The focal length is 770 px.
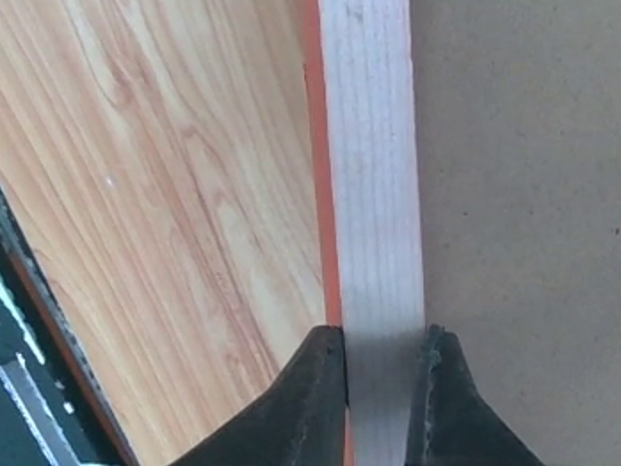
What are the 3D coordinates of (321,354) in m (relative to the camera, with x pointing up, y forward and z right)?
(-0.020, 0.125, 0.002)

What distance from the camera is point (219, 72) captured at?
26.8cm

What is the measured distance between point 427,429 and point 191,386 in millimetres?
216

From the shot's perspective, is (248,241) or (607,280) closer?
(607,280)

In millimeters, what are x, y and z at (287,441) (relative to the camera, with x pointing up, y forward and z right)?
(-25, 90, -3)

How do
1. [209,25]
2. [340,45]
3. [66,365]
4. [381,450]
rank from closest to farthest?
1. [340,45]
2. [381,450]
3. [209,25]
4. [66,365]

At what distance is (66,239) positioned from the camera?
29.2 cm

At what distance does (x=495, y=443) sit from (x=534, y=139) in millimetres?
72

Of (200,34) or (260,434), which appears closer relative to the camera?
(260,434)

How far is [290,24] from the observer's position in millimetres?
260

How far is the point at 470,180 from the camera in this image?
143mm

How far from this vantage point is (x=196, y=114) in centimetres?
27.3

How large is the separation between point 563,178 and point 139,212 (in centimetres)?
17.8

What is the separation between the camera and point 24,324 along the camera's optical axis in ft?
0.999

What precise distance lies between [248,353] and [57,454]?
0.300 ft

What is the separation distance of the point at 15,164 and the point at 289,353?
0.392ft

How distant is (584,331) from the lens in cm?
15.5

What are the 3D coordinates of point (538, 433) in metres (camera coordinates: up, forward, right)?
(-0.045, 0.164, 0.051)

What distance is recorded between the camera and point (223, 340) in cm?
29.0

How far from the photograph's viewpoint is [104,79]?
0.276 metres

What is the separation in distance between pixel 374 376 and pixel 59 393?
202 mm

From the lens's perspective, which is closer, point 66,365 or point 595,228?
point 595,228

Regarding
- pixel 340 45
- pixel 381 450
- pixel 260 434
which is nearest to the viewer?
pixel 260 434
